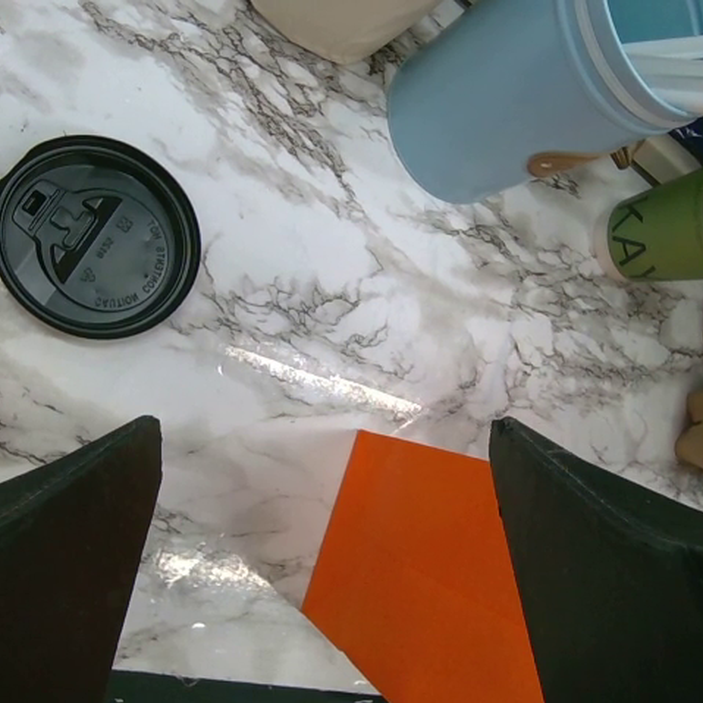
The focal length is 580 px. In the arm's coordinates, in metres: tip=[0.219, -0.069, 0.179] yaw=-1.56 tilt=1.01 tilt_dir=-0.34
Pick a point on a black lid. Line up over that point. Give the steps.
Black lid: pixel (93, 223)
Spot straight below the gripper: (182, 408)
Gap right in the image ~ -0.045 m
Gap up in the image ~ 0.088 m
Image right, in the arm's axes = (cos(yaw), sin(yaw)) = (cos(-1.56), sin(-1.56)) = (0.011, -1.000)
Image up, in the arm's axes = (-sin(yaw), cos(yaw)) = (1.000, 0.011)
Move = gap right * image right + gap up * image up = -0.045 * (0.011, -1.000) + 0.088 * (1.000, 0.011) = (0.088, 0.046) m
Target = tip + move = (0.219, -0.069) + (0.088, 0.046) = (0.307, -0.023) m
Distance to move = sqrt(0.088**2 + 0.046**2) = 0.099 m
Lined up already (within 0.02 m)? 0.099 >= 0.02, so no
